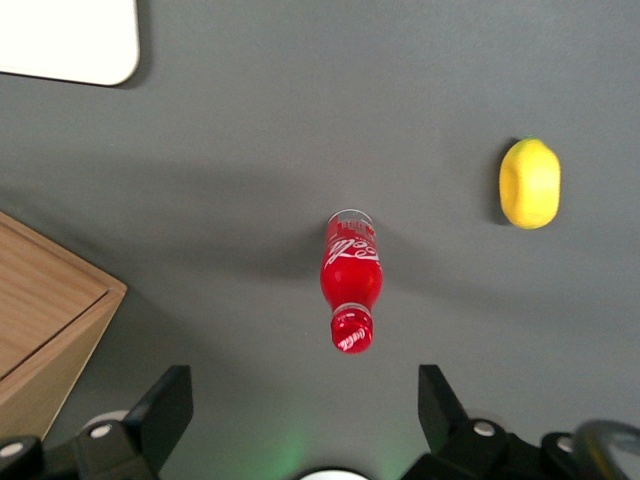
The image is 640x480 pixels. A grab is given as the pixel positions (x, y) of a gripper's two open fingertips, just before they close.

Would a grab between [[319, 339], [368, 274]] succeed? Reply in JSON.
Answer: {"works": true}

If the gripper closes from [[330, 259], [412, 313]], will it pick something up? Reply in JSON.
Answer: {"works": false, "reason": "slips"}

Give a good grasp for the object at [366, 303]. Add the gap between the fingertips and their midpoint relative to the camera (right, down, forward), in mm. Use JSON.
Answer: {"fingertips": [[317, 304], [384, 302]], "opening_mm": 48, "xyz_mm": [18, 45, 274]}

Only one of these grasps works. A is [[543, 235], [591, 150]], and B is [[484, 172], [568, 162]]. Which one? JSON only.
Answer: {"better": "B", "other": "misses"}

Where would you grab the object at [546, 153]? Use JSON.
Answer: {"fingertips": [[488, 200], [563, 165]]}

